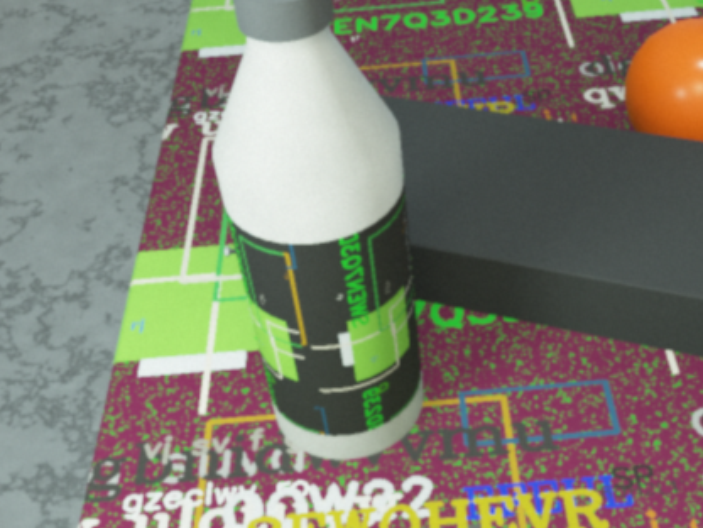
<question>How far is the spot at pixel <289, 229> from me, looking through this camera, in inches? Roughly is fine.</question>
<answer>13</answer>
<question>how far is it the bottle at <318, 220> to the box at <636, 236>
(Unit: inches) Roughly is fine.</question>
<answer>7</answer>
<question>How far from the camera would you say the box at <636, 236> is, in inches? Roughly is fine.</question>
<answer>18</answer>
<question>Could you check if the bottle at <318, 220> is closer to the camera than 7.7 inches? Yes or no?</question>
<answer>No</answer>
<question>For the spot at pixel <46, 29> and the spot at pixel <53, 303>, which is farther from the camera?</question>
<answer>spot at pixel <46, 29></answer>
<question>Let me check the distance from the spot at pixel <46, 29> to the spot at pixel <53, 303>. (Unit: inches) Roughly is fine.</question>
<answer>41</answer>
<question>If I'm looking through this camera, how far away is the spot at pixel <264, 403>, in inches? Roughly is fine.</question>
<answer>18</answer>
